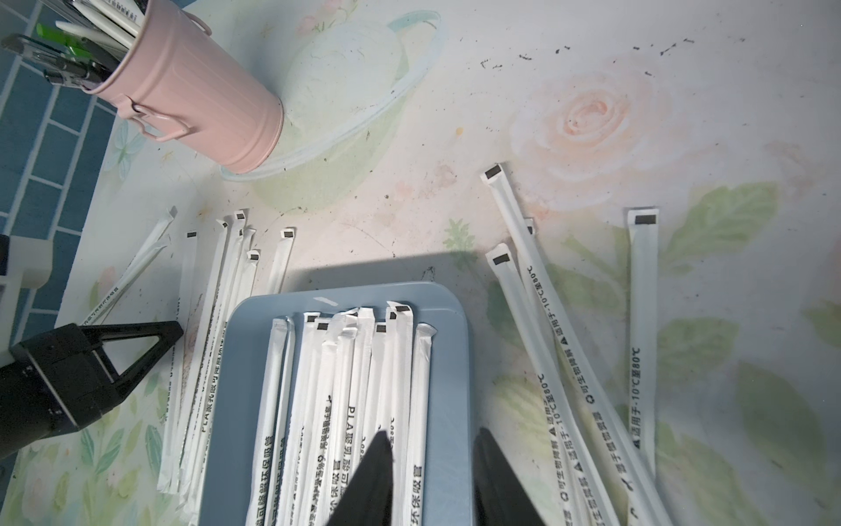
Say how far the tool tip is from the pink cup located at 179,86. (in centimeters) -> My estimate: 30.8 cm.
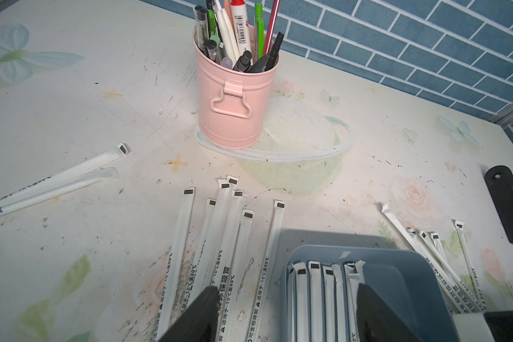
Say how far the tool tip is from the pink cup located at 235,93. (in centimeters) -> My estimate: 18.3 cm.
